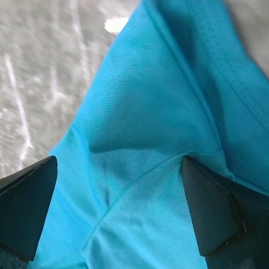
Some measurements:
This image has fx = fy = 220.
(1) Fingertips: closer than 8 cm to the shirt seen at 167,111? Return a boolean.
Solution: true
